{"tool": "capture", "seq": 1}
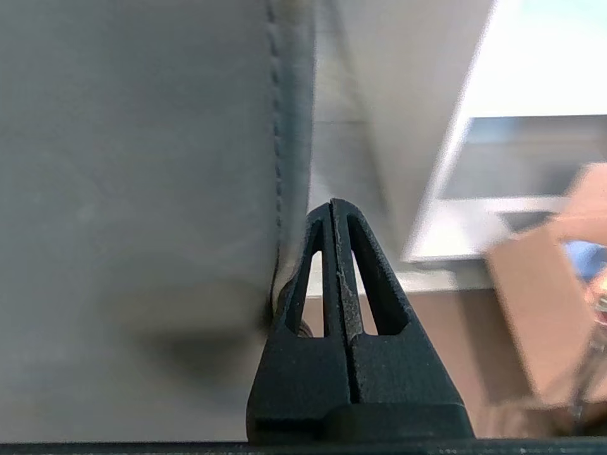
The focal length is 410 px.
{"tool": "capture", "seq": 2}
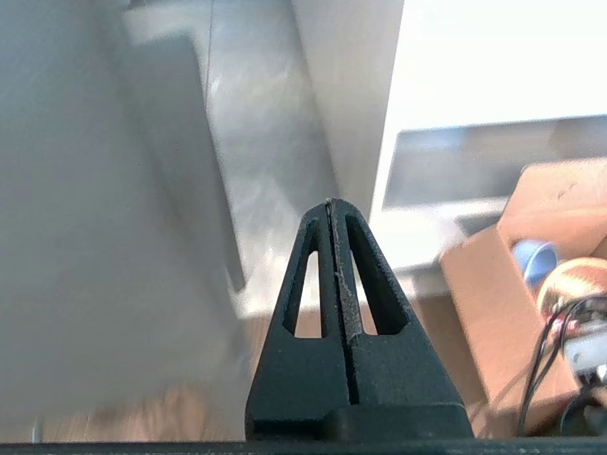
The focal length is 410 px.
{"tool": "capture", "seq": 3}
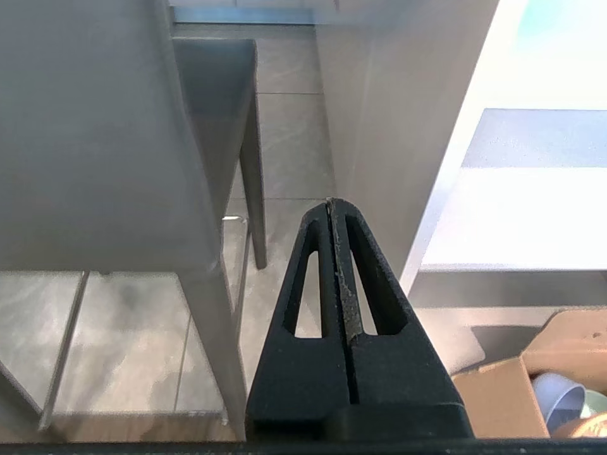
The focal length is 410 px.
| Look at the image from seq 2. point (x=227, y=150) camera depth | 127.4 centimeters |
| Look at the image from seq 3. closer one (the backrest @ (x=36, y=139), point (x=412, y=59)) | the backrest @ (x=36, y=139) |
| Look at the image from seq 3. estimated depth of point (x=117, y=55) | 22.7 centimeters |
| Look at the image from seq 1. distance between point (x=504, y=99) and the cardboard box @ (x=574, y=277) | 33.1 centimeters |
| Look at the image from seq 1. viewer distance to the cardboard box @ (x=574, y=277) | 67.8 centimeters |
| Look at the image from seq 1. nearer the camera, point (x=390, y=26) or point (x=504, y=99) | point (x=504, y=99) |
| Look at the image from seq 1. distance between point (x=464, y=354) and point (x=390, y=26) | 75.4 centimeters |
